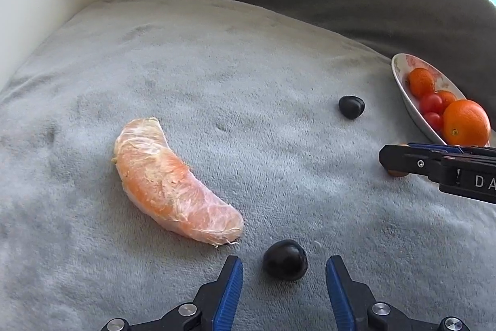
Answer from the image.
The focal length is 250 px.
Which side of the dark grape at column 284, row 266, left or right from the camera's view, is nearer to the peeled orange segment for a hand to reach in?
A: right B: left
-> B
Seen from the camera, which direction should I sweep my arm to get from the peeled orange segment over to the dark grape at column 284, row 266: left or right?
A: right B: left
-> A
